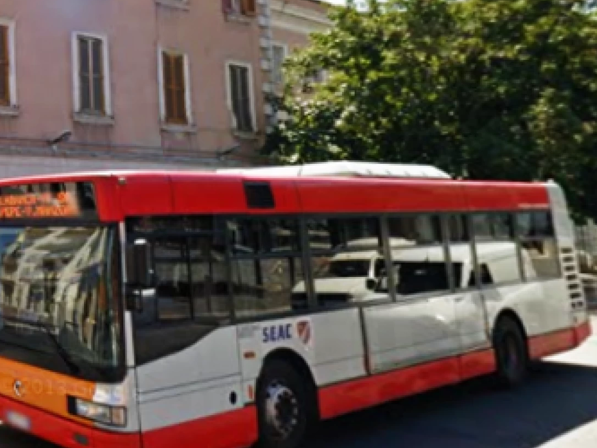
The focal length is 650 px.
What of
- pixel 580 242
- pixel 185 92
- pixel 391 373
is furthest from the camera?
pixel 580 242

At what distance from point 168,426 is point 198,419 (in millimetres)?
297

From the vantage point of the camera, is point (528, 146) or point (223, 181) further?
point (528, 146)

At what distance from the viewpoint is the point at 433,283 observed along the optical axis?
7.59 m

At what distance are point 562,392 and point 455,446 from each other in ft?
9.24

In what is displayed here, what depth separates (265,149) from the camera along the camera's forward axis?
20.3 meters

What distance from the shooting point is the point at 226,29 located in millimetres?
20151

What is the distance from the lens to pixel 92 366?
465 centimetres

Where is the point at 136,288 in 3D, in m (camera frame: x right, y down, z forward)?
(-1.18, 0.47, 4.60)

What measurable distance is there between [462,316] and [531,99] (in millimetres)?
11509

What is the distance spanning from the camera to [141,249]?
452 centimetres

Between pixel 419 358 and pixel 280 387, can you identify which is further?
pixel 419 358

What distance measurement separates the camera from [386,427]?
22.4ft

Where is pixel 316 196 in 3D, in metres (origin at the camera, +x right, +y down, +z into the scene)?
(0.17, -0.28, 6.46)

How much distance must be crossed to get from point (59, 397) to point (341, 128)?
1549 cm

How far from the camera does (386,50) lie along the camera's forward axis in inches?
736

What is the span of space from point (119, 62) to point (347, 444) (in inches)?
543

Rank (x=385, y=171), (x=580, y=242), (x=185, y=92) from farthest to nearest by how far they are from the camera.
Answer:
(x=580, y=242) > (x=185, y=92) > (x=385, y=171)

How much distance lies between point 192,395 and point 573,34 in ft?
52.3

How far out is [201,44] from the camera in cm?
1933

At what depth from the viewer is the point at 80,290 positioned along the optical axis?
483 cm

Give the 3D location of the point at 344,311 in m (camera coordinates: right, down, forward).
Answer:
(0.44, 0.86, 6.45)
